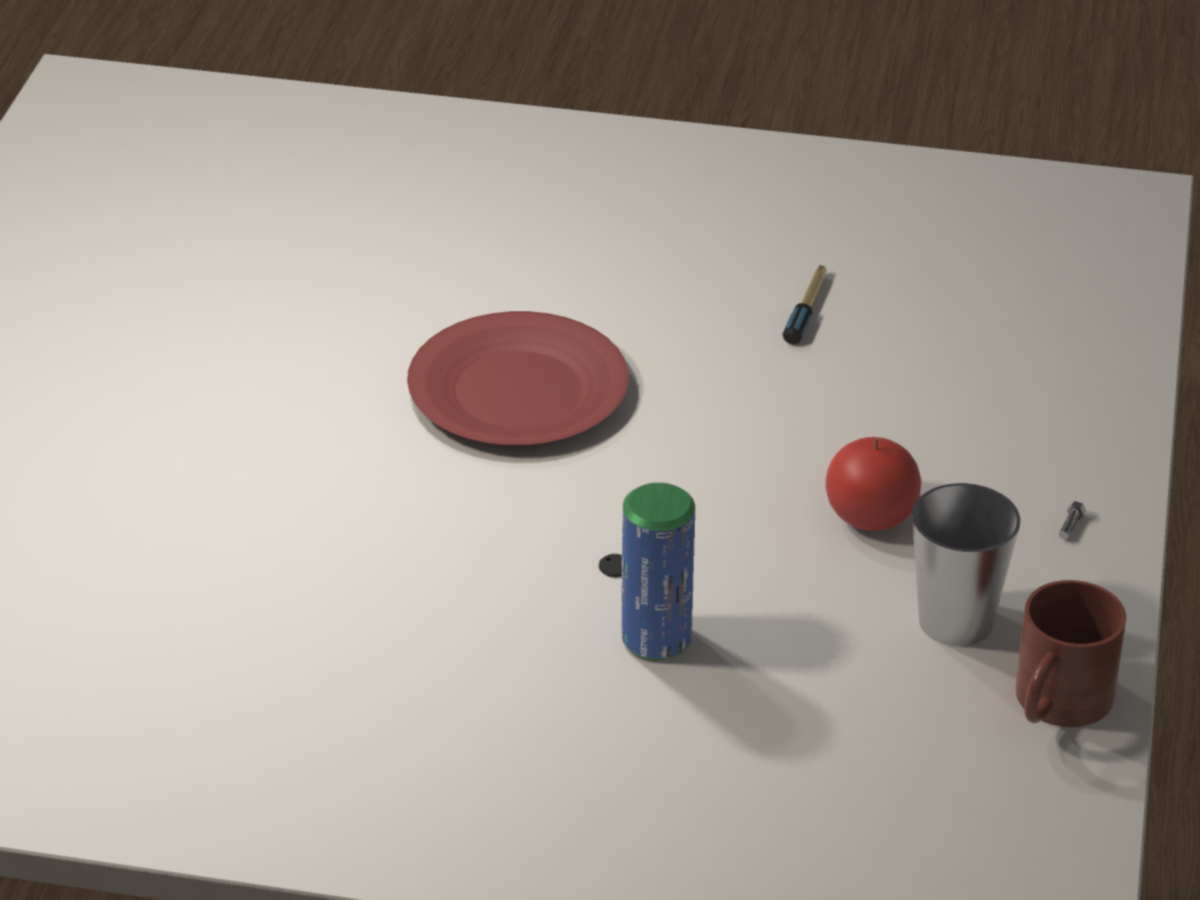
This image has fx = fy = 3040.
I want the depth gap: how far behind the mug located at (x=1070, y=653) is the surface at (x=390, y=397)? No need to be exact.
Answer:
0.4 m
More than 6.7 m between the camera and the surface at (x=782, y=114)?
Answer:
Nope
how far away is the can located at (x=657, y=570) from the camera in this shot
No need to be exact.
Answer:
2.2 m
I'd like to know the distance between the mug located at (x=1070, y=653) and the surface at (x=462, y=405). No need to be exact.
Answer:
0.6 m
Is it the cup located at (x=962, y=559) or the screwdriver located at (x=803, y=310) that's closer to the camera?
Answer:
The cup
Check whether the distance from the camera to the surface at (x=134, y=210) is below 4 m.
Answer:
Yep
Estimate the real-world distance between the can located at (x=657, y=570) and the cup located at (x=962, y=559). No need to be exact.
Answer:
0.2 m
